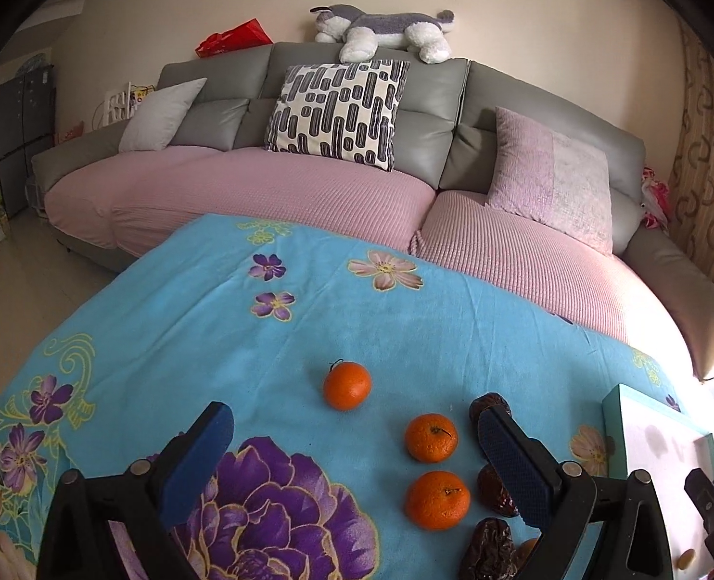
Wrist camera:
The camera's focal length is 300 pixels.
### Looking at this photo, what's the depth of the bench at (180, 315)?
Approximately 239 mm.

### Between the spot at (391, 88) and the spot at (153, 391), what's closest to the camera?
The spot at (153, 391).

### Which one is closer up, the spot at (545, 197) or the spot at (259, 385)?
The spot at (259, 385).

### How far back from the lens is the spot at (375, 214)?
Approximately 515 mm.

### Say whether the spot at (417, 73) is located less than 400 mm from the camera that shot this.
No.

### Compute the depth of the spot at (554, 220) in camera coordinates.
Approximately 620 mm.

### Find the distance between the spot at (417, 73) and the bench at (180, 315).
Approximately 1027 mm.

